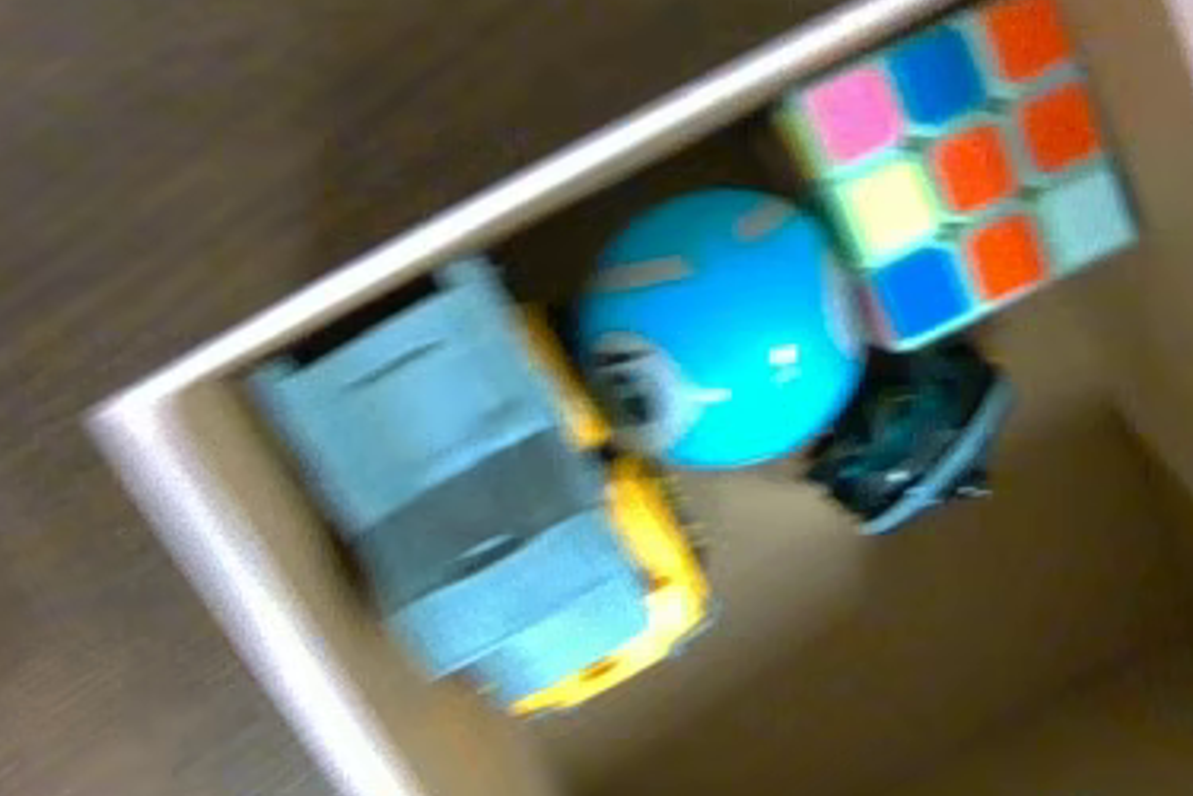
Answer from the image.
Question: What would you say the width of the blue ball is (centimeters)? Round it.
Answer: 6 cm.

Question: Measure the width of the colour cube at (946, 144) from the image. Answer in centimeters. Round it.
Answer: 6 cm.

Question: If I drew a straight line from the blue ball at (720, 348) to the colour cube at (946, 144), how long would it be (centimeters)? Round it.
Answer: 6 cm.

